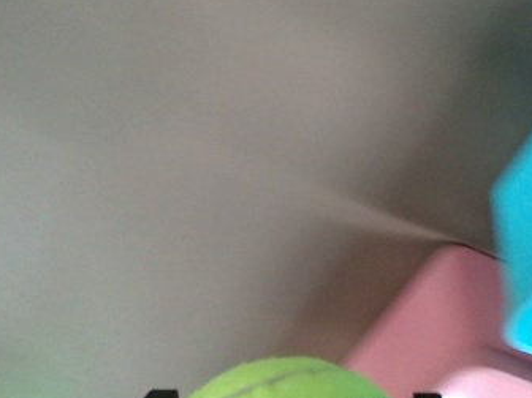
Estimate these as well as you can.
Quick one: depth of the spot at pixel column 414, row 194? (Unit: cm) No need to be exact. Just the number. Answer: 34
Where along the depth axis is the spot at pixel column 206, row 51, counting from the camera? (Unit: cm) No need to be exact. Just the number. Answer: 29
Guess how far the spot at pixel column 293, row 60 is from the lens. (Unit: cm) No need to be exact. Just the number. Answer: 29
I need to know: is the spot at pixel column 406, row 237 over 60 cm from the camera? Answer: No.
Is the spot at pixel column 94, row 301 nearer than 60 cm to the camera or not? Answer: Yes.
